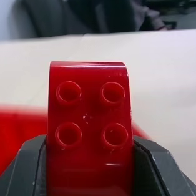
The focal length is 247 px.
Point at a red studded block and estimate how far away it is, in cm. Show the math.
Location: (89, 133)
Edge pixels: (47, 133), (131, 133)
Apparent size = 131 - 47 = 84 px
Actual size ≈ 3.0 cm
Distance = focal length × actual size / apparent size = 247 × 3.0 / 84 = 8.8 cm
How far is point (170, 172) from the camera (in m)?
0.068
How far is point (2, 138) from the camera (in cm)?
24.8
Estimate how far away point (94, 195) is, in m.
0.087
